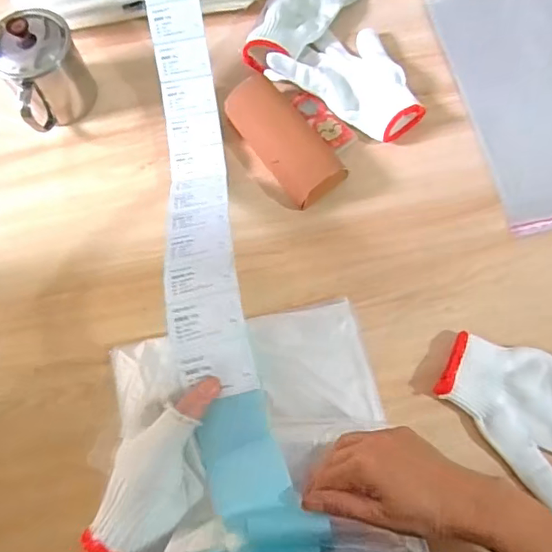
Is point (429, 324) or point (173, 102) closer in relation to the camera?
point (429, 324)

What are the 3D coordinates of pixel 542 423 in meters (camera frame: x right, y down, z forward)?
(0.244, 0.135, 0.484)

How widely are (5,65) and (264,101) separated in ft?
0.923

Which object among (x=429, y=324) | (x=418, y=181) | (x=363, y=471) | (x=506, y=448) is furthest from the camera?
(x=418, y=181)

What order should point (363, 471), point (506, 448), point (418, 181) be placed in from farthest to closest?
point (418, 181), point (506, 448), point (363, 471)

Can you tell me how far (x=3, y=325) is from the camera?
1.820 ft

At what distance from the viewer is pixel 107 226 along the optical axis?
0.585 m

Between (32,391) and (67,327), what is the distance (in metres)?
0.070

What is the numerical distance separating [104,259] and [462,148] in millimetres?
412

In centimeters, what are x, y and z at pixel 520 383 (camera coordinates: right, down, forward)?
(23.1, 10.2, 49.8)

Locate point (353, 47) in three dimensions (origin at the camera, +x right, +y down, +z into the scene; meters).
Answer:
(0.094, -0.276, 0.637)

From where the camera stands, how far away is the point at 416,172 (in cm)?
58.9

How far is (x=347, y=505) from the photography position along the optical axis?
1.279 ft

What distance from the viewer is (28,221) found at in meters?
0.597

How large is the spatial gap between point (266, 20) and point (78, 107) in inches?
9.77

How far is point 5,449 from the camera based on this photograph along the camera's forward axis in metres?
0.507

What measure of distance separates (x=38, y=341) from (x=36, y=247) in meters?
0.108

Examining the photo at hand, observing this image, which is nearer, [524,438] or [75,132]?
[524,438]

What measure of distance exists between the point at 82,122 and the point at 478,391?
0.536 meters

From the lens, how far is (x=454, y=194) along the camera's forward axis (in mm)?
571

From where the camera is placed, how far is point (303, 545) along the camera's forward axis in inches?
15.54

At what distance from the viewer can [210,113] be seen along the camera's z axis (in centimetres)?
60.3

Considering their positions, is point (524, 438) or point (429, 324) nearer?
point (524, 438)
